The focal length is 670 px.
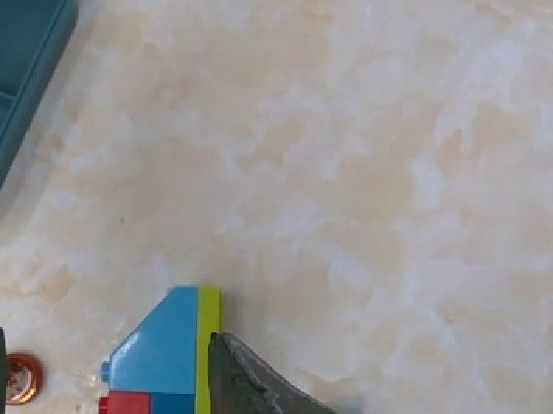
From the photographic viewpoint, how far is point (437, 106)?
355mm

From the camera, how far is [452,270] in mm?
337

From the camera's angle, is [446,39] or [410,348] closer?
[410,348]

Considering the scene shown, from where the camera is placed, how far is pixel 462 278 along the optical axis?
337 millimetres

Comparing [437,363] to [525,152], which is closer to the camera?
[437,363]

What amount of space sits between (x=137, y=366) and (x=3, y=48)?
19.1cm

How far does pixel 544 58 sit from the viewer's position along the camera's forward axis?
14.29 inches

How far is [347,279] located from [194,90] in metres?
0.12

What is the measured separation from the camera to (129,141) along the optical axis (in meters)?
0.34

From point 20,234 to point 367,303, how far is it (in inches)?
6.90

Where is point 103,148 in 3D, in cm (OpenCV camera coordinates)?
(-9.0, -3.1, 34.2)

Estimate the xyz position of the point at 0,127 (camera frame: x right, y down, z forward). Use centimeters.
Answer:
(-14.7, -4.3, 34.1)

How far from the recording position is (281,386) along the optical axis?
10.9 cm

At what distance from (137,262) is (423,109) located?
0.521 feet

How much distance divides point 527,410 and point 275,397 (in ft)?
0.83

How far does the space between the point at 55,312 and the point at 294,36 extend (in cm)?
18.7

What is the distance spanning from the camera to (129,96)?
34.9cm

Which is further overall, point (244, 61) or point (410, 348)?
point (244, 61)

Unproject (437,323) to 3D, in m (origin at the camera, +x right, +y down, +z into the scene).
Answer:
(0.072, 0.055, 0.332)

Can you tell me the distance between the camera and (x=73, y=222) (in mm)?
333

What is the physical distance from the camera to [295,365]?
32.3 centimetres
